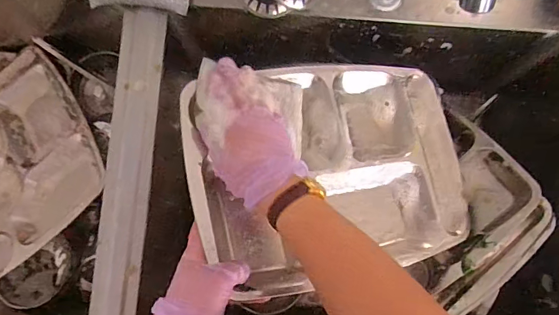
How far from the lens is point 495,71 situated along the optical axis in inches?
24.82

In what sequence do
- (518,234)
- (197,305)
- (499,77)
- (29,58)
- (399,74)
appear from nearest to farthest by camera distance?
(197,305)
(518,234)
(399,74)
(499,77)
(29,58)

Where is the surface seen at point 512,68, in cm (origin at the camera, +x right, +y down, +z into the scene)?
(33.8, -12.9, 59.9)

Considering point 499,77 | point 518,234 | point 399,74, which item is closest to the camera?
point 518,234

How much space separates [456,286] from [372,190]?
0.163m

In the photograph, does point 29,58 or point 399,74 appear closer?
point 399,74

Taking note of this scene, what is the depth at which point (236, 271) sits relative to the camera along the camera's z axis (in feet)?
1.323

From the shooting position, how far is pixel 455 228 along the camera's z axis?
514 mm

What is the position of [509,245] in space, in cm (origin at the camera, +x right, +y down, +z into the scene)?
(28.4, 10.8, 50.0)

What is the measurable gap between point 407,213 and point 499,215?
0.118 meters

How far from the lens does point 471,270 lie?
49.9 cm

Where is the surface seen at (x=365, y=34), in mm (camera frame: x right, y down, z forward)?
(116, -164, 568)

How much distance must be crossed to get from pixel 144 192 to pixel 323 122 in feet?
0.747

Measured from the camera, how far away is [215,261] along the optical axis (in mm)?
409

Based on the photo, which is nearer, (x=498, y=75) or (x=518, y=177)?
(x=518, y=177)

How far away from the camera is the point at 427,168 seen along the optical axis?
0.532 m

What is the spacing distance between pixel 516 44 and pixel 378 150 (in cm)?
26.1

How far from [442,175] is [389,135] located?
0.087 m

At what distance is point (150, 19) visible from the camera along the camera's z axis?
0.534 meters

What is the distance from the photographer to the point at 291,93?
0.490m

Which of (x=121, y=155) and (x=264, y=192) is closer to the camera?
(x=264, y=192)

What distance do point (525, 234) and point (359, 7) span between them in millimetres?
347

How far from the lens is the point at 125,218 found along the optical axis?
0.502 metres
